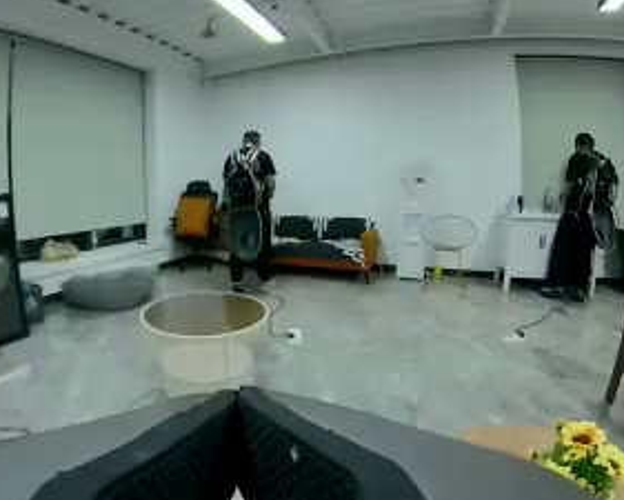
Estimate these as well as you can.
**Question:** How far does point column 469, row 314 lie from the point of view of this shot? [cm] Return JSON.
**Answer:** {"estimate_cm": 275.6}

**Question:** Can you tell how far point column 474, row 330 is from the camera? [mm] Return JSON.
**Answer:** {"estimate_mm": 2459}

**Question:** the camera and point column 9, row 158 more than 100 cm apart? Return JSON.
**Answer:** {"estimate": true}

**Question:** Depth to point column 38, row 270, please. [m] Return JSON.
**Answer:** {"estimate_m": 2.325}

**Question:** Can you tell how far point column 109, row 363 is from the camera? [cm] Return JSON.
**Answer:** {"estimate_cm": 173.5}

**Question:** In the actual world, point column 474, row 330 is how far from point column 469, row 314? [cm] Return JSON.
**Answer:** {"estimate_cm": 31.8}

